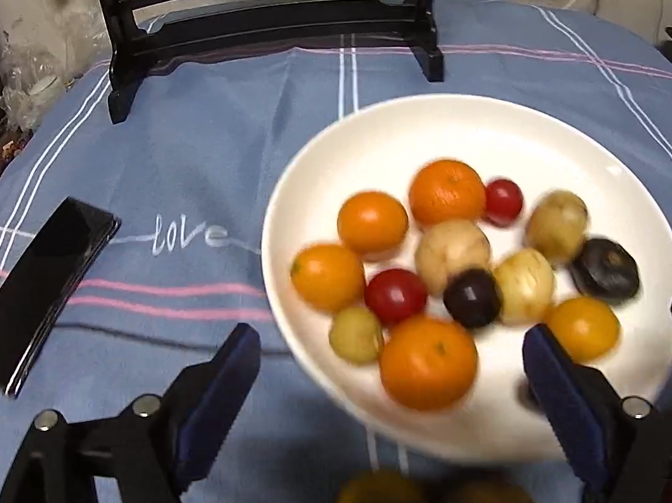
Toward the dark purple fruit @ (472, 296): does the white plate @ (377, 147) go closer to the camera or farther from the camera?
Closer.
In the photo, compared with the dark purple fruit @ (472, 296), is the white plate @ (377, 147) down or up?
Up.
Camera stays still; the dark purple fruit @ (472, 296) moves. Right or left to be horizontally centred?
Left.
Fingers open to 0.012 metres. Is the dark purple fruit @ (472, 296) too wide for them? Yes or no?
Yes.
